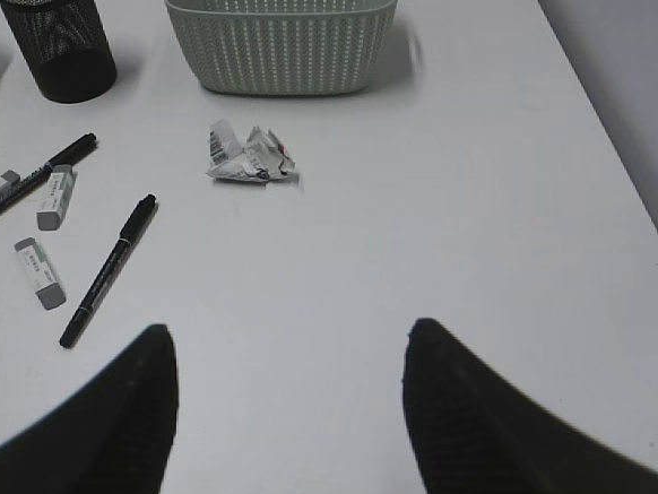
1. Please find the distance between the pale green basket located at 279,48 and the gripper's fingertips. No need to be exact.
39 centimeters
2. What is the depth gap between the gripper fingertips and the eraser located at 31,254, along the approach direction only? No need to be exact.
27 centimeters
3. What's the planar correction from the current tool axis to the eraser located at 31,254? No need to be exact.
18 centimeters to the left; 9 centimeters down
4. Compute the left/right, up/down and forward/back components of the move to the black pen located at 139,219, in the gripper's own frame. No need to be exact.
11 centimeters to the left; 8 centimeters down; 29 centimeters forward
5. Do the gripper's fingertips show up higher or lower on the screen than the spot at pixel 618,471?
higher
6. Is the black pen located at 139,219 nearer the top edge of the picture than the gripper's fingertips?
yes
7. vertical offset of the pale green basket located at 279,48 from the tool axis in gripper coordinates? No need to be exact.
4 centimeters up
